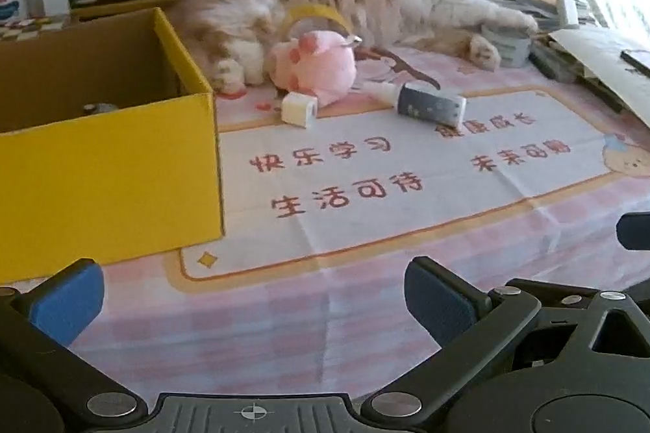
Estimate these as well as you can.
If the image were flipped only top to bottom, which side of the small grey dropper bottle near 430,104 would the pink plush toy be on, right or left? left
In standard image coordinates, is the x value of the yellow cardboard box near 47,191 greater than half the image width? no
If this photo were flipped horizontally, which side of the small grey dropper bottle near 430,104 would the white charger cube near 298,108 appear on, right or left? right
